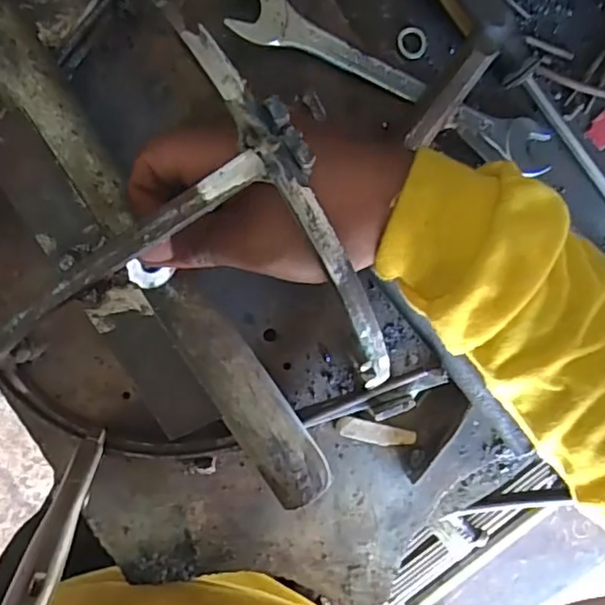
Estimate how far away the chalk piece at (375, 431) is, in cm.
34.6
